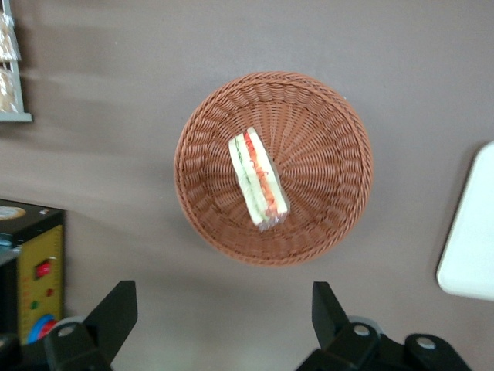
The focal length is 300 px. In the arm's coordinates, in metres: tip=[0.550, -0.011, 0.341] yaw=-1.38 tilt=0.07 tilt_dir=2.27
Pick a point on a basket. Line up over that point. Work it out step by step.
Basket: at (273, 168)
Spot straight below the gripper: (249, 193)
Error right in the image ≈ 0.033 m
Error up in the image ≈ 0.030 m
Image right, in the arm's axes = (cos(yaw), sin(yaw)) = (cos(-1.38), sin(-1.38)) = (0.190, -0.982)
Image up, in the arm's axes = (-sin(yaw), cos(yaw)) = (0.982, 0.190)
Move = error right × image right + error up × image up = 0.033 × (0.190, -0.982) + 0.030 × (0.982, 0.190) = (0.036, -0.027) m
Goal = tip + move = (0.550, -0.011) + (0.036, -0.027) = (0.586, -0.038) m
Distance to move = √(0.036² + (-0.027)²) = 0.045 m
Lined up before moving (within 0.02 m)? 0.045 ≥ 0.02, so no
